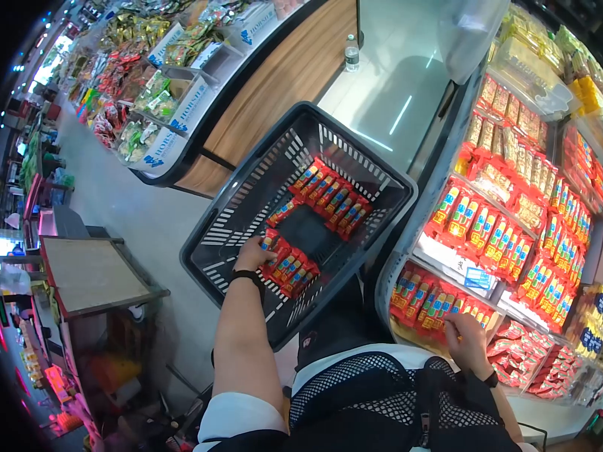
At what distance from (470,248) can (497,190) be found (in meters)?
0.142

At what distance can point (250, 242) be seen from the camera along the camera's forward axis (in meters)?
0.594

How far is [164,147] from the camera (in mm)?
617

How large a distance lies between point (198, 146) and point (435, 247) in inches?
30.95

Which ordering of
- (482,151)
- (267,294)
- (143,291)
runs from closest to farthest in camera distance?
1. (482,151)
2. (267,294)
3. (143,291)

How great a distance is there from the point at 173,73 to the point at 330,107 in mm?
950

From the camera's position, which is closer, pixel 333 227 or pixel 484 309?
pixel 484 309

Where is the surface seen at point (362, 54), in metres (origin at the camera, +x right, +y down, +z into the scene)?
(0.384, -1.202, 1.253)

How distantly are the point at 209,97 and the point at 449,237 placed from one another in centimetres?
84.5

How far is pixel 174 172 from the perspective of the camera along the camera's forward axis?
74.2 cm

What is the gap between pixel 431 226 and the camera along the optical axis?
408 millimetres

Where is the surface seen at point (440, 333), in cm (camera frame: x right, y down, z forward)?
(30.2, 24.2, 40.7)

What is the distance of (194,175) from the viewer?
81.3 centimetres

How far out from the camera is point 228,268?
0.595m

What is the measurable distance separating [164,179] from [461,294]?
0.982 m

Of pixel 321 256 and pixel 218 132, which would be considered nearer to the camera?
pixel 321 256

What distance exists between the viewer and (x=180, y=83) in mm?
597

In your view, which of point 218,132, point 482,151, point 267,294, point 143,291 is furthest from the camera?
point 143,291

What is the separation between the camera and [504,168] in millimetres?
351

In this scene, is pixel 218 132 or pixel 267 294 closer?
pixel 267 294

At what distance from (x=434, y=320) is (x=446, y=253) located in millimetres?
157

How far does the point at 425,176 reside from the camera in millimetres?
525

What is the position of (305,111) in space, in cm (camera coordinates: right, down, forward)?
(0.4, -24.6, 45.8)
